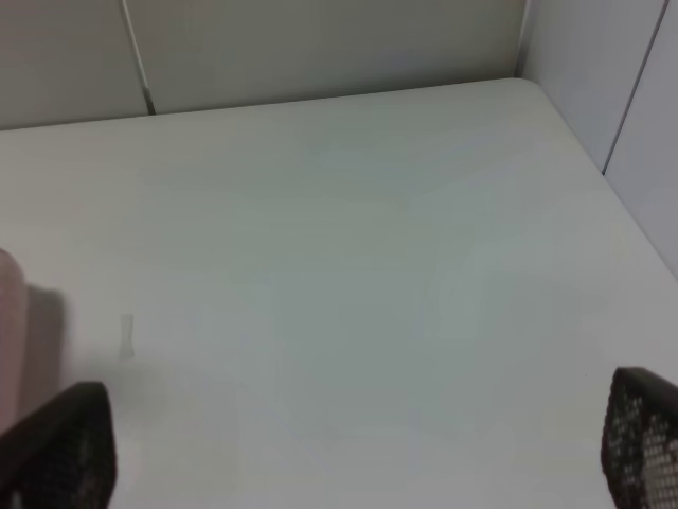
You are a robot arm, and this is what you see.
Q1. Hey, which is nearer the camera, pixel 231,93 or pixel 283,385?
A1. Pixel 283,385.

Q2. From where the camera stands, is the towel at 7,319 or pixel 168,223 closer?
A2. The towel at 7,319.

